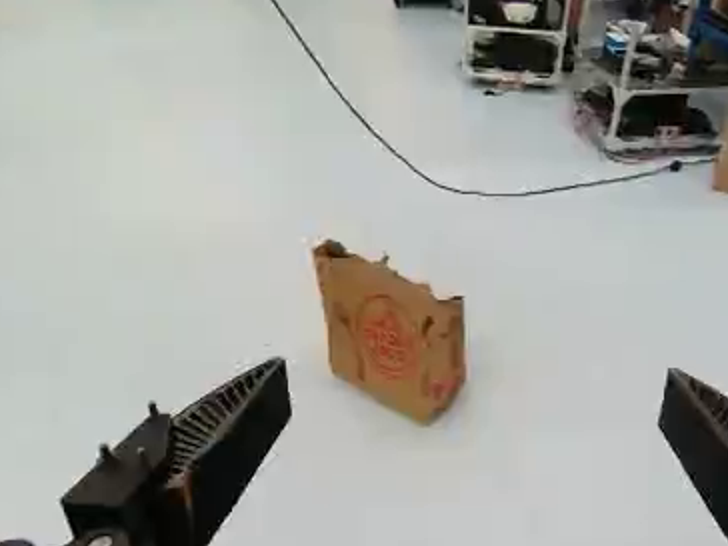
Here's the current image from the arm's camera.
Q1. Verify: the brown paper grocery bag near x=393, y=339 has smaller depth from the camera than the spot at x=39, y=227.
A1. yes

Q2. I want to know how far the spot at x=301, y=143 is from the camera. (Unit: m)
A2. around 2.337 metres

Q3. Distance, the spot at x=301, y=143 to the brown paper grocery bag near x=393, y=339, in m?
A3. around 1.470 metres

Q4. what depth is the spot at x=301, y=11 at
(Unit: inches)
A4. around 167.0 inches

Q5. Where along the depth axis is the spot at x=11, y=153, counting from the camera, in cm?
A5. around 251.1 centimetres

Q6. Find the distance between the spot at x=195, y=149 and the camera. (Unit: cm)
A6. around 239.2 centimetres

